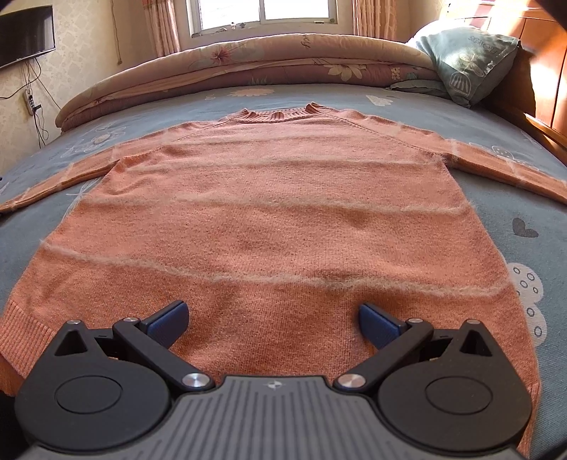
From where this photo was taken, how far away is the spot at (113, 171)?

Approximately 33.2 centimetres.

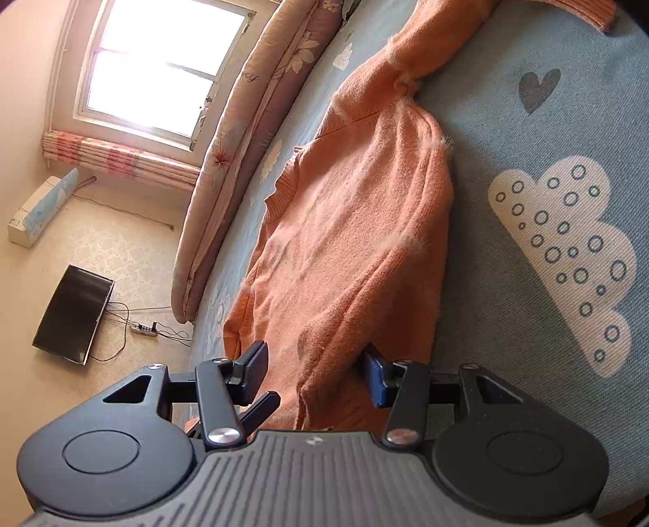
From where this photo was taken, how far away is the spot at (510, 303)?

Approximately 13.7 centimetres.

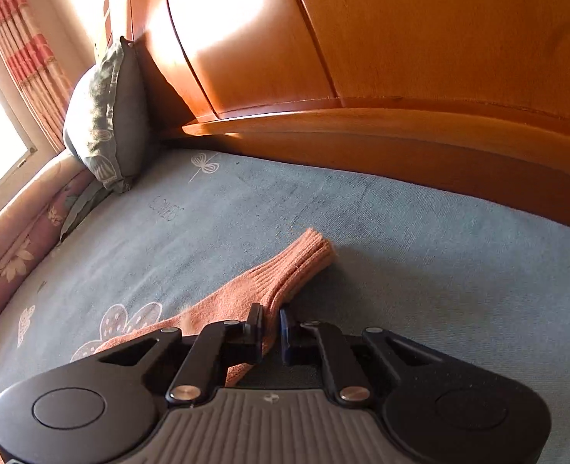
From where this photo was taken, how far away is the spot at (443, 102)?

Approximately 17.1 centimetres.

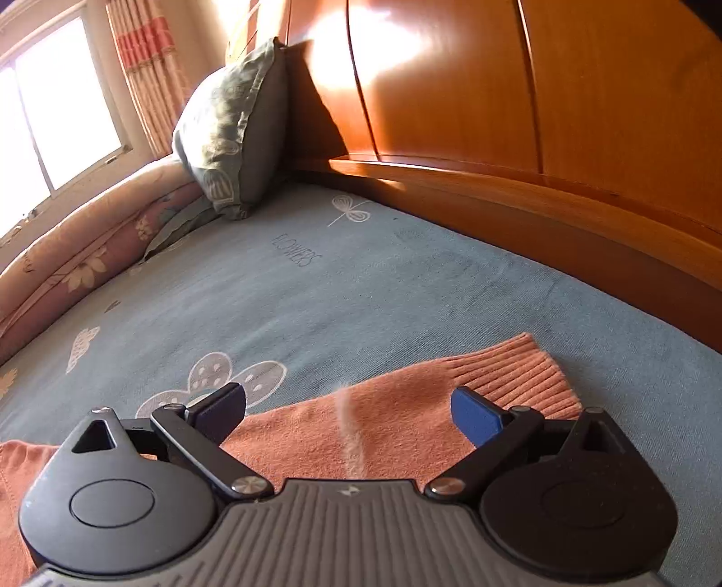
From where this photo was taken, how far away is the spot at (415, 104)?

Approximately 31.7 centimetres.

